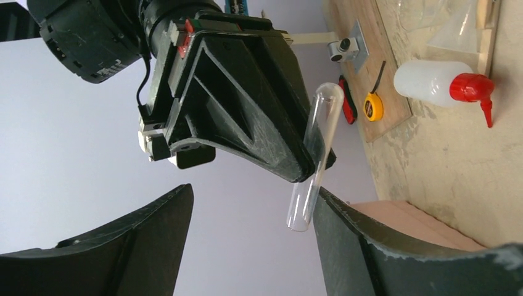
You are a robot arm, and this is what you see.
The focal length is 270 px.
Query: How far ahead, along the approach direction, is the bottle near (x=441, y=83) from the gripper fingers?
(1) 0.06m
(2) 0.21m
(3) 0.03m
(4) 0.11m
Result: (2)
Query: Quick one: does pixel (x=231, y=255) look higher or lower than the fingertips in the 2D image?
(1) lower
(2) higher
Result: (1)
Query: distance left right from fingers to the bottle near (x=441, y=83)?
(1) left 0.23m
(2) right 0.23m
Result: (2)
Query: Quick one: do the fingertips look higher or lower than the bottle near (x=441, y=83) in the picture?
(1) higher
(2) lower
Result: (2)
